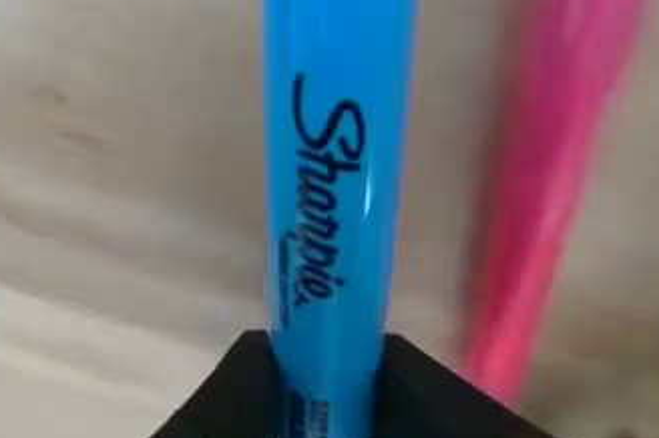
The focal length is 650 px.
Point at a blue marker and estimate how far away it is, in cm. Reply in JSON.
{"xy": [336, 189], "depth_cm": 7.5}
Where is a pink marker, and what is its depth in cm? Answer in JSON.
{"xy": [555, 149], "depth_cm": 9.8}
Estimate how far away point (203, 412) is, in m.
0.07
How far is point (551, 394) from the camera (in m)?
0.12
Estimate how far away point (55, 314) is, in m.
0.12
